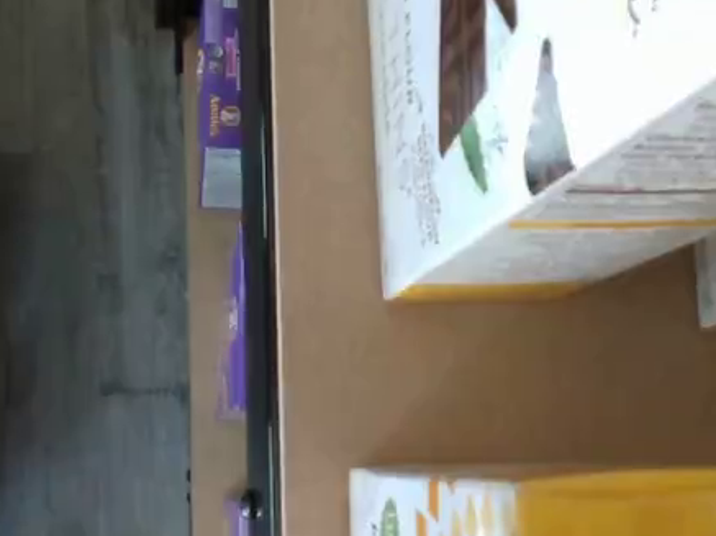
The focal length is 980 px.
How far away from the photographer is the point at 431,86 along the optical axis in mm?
218

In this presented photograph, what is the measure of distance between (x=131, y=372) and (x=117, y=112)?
26.8 centimetres

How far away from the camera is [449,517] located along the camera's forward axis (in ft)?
0.539

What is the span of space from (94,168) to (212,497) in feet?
1.164

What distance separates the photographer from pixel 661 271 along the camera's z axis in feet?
0.958

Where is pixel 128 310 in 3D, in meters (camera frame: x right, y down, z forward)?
(-0.229, 0.042, 0.978)

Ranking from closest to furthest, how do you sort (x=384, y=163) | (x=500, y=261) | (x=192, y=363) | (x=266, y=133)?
(x=500, y=261) < (x=384, y=163) < (x=266, y=133) < (x=192, y=363)

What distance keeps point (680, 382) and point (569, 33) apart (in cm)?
16.5

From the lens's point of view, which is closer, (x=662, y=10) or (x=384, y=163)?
(x=662, y=10)

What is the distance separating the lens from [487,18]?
182 millimetres

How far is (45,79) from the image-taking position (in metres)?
1.007

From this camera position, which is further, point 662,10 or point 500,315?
point 500,315

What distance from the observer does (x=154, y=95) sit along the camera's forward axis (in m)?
1.026

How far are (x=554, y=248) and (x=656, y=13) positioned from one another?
8.9 centimetres

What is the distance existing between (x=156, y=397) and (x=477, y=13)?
82.9 cm

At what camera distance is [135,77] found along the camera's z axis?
1026 millimetres

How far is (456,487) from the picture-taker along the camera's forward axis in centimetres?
16.1

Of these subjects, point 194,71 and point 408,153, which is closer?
point 408,153

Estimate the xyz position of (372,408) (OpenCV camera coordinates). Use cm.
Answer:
(0.4, 3.8, 26.8)

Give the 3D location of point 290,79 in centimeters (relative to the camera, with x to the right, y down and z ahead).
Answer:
(-1.9, -5.3, 28.3)

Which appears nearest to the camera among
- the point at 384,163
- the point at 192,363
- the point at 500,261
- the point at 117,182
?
the point at 500,261

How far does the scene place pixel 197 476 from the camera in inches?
35.15

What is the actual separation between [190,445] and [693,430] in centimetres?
73.7
